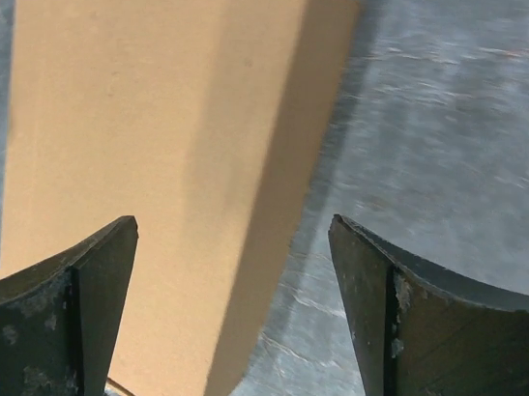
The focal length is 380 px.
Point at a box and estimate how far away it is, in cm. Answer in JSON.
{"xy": [177, 70], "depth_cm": 18.6}
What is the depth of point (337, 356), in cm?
23.8
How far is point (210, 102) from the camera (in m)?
0.18
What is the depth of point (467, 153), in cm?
19.0
